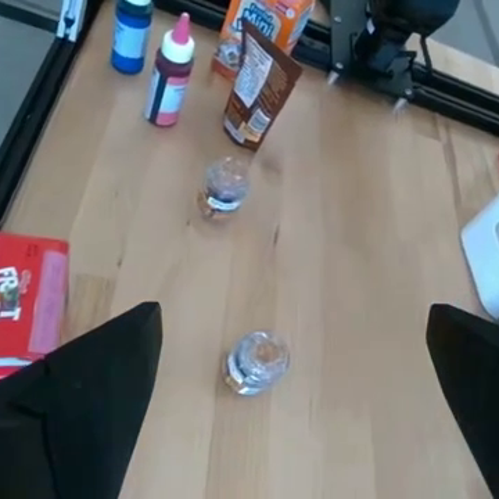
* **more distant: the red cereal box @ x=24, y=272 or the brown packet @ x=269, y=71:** The brown packet
